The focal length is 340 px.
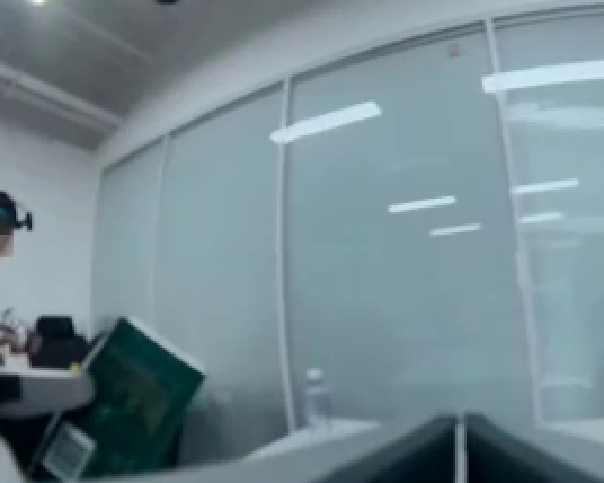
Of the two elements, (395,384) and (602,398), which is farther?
(395,384)

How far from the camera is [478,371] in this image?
106.5 cm

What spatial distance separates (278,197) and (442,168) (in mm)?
837

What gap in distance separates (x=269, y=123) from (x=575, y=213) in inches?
63.63

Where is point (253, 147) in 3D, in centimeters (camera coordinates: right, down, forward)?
(-28.1, -50.9, 197.1)

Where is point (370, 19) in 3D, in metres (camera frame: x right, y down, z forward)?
(0.276, -1.203, 1.671)

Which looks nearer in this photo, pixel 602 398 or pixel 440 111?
pixel 602 398

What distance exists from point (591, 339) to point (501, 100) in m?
1.021

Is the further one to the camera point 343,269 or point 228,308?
point 228,308

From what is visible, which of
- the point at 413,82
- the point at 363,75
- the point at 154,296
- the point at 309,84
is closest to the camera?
the point at 413,82

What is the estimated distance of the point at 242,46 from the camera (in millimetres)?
2297

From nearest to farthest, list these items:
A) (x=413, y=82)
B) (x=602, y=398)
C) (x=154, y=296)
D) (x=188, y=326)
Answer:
(x=602, y=398), (x=413, y=82), (x=188, y=326), (x=154, y=296)

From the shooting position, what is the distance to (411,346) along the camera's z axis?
48.99 inches

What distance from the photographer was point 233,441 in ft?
5.884

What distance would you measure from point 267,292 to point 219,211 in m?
0.597

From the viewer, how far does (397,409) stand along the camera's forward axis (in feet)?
4.084

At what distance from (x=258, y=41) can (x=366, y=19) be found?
807mm

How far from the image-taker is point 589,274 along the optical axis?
861 mm

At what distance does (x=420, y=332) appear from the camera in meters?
1.230

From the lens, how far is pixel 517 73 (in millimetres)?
1128

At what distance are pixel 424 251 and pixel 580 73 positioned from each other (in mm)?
998

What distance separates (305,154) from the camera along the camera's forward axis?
5.653ft

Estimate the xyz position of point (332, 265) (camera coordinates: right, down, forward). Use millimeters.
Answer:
(129, 103, 1521)
